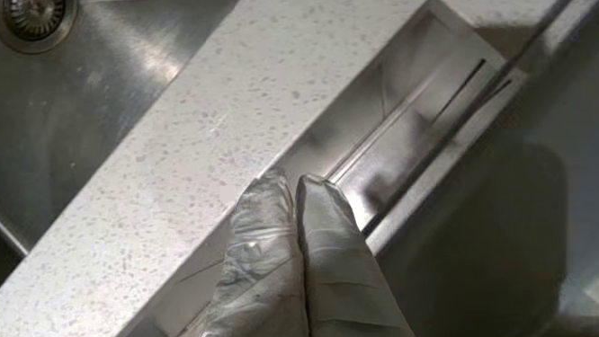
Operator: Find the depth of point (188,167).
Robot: 17.2 inches
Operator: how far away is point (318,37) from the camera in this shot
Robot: 16.7 inches
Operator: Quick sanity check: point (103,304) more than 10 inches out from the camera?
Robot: yes
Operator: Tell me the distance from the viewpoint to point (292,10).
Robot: 16.8 inches
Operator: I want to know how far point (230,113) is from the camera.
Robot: 17.1 inches
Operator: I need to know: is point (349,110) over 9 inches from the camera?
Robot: yes
